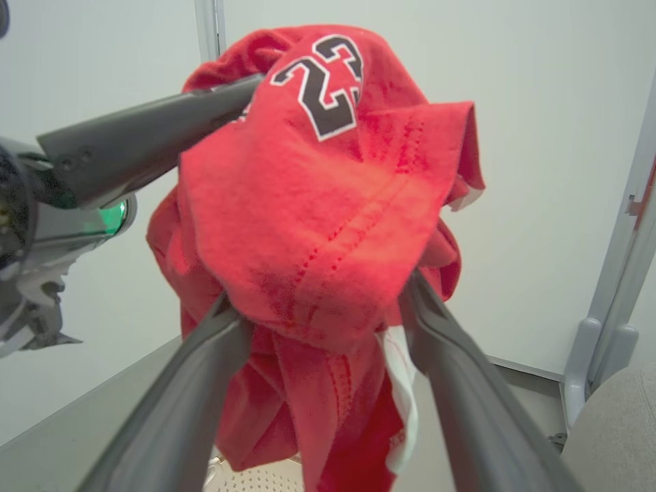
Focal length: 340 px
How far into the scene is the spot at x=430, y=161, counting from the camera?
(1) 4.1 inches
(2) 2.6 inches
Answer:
1
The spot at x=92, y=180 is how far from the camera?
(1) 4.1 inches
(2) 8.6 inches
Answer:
1
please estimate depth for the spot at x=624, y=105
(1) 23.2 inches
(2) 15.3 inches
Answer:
1
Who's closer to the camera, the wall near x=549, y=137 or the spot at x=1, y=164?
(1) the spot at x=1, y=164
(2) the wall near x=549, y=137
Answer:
1
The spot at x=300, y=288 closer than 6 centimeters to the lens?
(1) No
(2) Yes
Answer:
1
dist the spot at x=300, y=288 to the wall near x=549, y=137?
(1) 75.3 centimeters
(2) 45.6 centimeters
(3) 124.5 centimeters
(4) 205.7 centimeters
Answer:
1
